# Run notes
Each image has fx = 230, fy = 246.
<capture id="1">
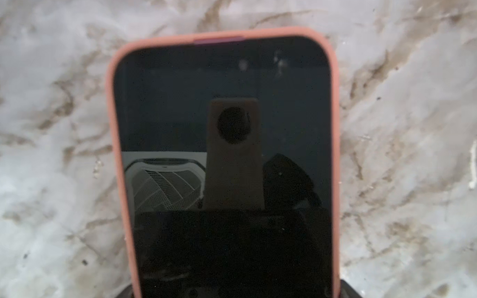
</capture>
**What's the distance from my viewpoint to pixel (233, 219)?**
3.2 inches

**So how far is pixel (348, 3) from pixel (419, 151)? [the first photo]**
2.3 inches

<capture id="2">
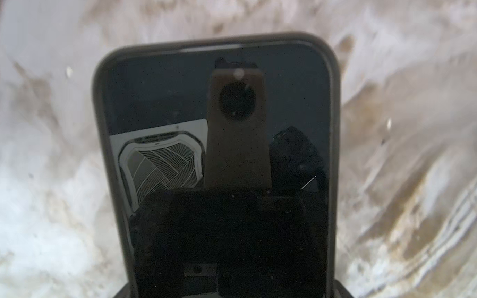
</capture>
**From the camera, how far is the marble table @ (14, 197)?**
3.7 inches

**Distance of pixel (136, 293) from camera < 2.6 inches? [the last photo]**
No

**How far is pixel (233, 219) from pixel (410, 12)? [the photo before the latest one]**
3.6 inches

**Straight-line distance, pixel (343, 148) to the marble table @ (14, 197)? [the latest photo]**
5.2 inches

